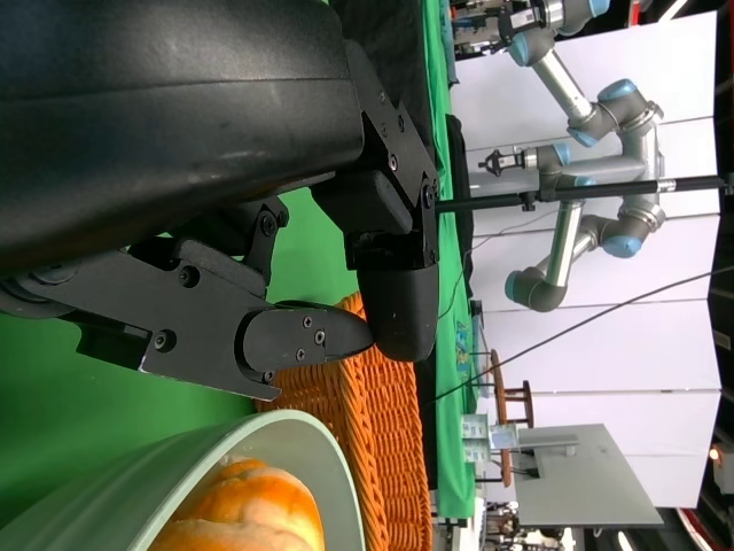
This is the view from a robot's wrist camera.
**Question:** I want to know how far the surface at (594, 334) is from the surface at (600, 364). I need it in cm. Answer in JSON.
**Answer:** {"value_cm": 14}

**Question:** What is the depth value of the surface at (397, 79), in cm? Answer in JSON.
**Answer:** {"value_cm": 88}

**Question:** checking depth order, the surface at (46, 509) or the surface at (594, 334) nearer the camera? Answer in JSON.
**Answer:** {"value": "surface at (46, 509)"}

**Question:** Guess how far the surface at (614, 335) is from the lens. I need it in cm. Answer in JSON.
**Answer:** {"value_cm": 203}

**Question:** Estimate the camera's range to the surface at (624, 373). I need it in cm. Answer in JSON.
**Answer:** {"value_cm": 201}

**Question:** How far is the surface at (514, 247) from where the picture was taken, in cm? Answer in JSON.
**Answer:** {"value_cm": 203}

